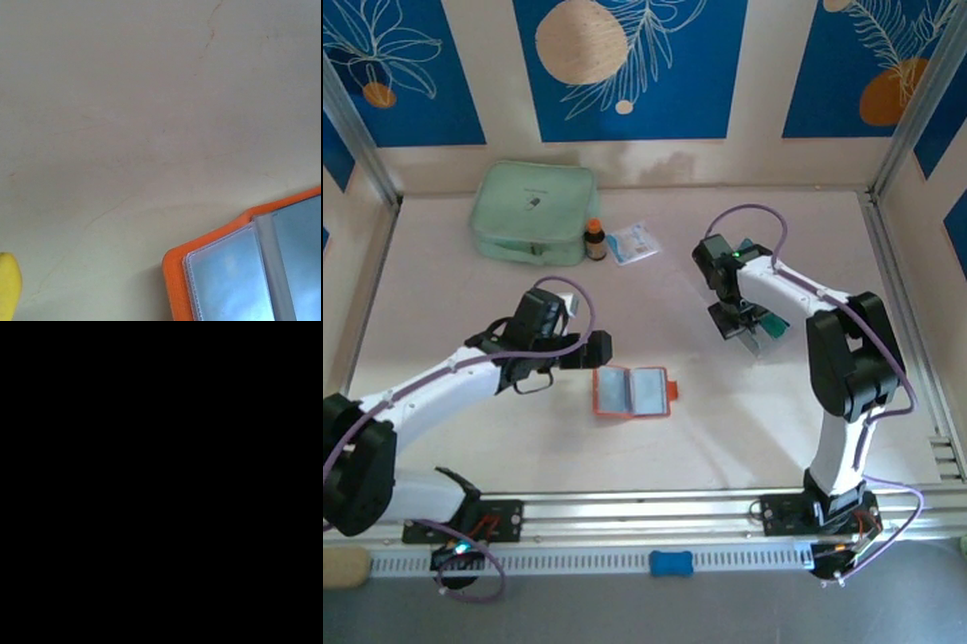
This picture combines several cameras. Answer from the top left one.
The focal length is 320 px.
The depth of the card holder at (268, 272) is 7.2 in.
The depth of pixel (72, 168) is 6.5 in.
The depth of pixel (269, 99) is 8.3 in.
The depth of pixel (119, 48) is 7.0 in.
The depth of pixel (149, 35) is 7.3 in.
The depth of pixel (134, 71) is 7.1 in.
